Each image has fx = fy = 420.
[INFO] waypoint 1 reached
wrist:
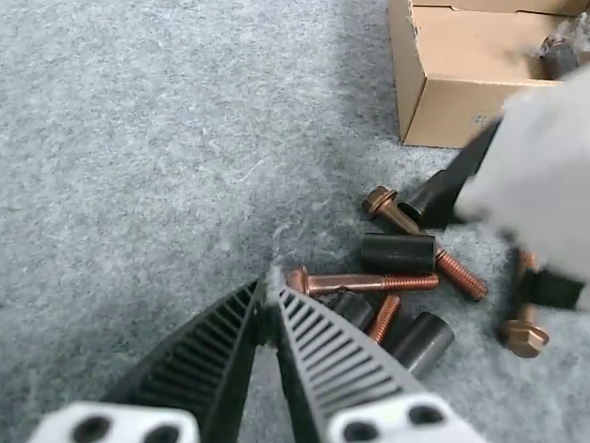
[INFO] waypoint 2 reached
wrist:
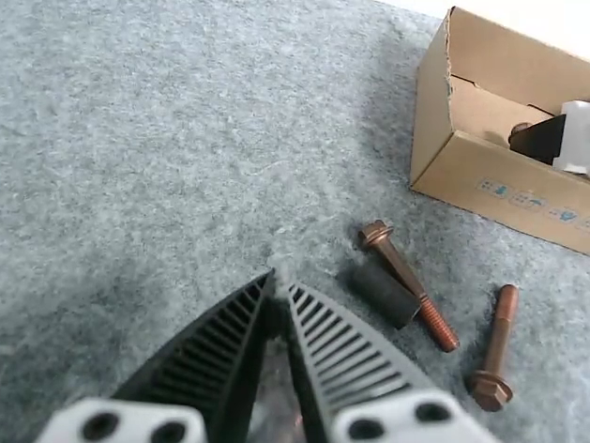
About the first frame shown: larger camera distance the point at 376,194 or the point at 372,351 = point at 376,194
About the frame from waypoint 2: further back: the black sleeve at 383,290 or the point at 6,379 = black sleeve at 383,290
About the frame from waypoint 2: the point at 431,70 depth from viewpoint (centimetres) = 30.8
